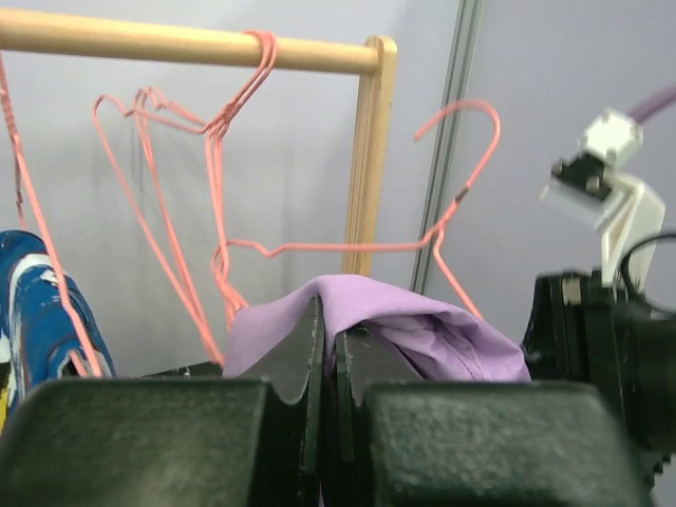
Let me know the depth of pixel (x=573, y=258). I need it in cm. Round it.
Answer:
Around 64 centimetres.
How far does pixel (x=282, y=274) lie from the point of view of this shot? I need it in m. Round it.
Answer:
Looks like 0.81 metres.
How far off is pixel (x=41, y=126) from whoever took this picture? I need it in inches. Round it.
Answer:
It's 21 inches away.
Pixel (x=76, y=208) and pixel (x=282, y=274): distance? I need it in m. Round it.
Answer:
About 0.36 metres apart.
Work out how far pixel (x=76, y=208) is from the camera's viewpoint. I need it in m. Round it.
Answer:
0.60 metres or so.
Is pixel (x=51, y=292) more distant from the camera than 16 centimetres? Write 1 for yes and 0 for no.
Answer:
1
